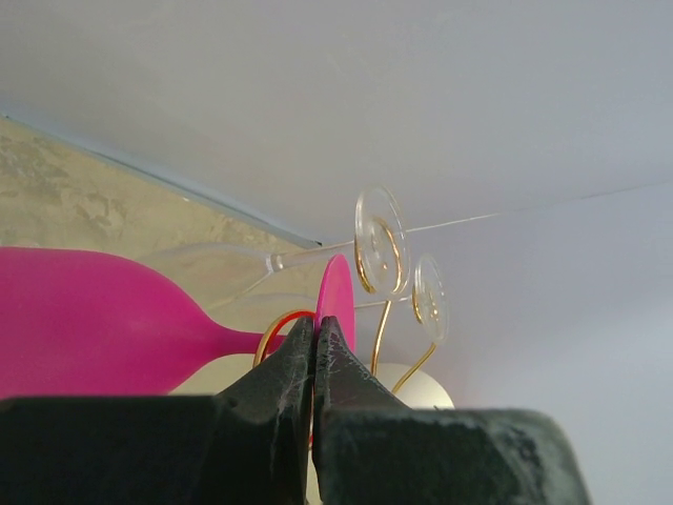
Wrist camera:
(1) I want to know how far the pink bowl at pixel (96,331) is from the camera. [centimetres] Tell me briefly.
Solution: Close to 15.3 centimetres.
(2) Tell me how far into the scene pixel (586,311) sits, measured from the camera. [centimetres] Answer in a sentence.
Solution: The depth is 69.6 centimetres.
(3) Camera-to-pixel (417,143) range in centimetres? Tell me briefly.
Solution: Looks like 51.5 centimetres.
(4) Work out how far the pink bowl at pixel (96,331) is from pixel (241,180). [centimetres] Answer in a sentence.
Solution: The distance is about 45.2 centimetres.
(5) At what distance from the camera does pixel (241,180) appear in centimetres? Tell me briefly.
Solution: 58.2 centimetres from the camera.
